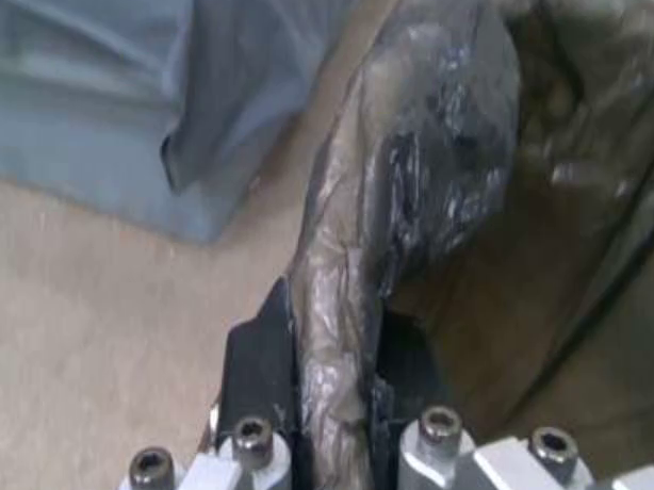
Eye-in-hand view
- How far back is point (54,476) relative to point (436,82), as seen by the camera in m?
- about 0.220 metres
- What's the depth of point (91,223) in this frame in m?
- about 0.488 metres
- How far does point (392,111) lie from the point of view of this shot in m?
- about 0.127 metres
